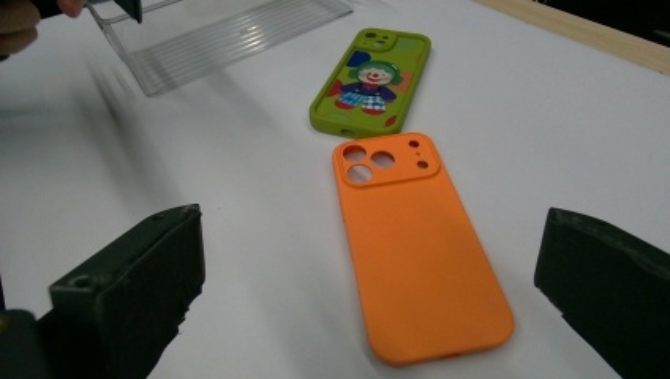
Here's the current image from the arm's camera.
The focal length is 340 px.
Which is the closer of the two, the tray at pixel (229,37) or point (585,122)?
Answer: Point (585,122) is the nearer one.
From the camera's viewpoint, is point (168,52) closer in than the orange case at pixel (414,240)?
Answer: no
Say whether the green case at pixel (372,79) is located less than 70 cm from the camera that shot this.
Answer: yes
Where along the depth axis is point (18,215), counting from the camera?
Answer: The camera is 25.2 cm from point (18,215).
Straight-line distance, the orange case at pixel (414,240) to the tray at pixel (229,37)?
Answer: About 32.2 cm, straight-line.
